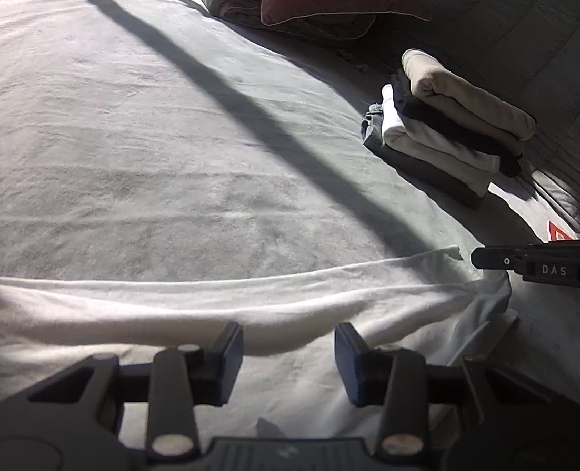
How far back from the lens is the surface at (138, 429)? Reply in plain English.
5.2 inches or so.
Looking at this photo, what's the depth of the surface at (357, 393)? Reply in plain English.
Approximately 4.0 inches.
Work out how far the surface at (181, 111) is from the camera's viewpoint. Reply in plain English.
Maybe 15.0 inches.
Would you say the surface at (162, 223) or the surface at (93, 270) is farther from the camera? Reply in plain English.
the surface at (162, 223)
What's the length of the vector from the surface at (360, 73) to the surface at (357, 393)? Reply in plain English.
About 37.0 inches apart.
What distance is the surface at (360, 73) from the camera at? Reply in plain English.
Depth: 36.0 inches.
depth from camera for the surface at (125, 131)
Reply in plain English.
It's 12.2 inches away.
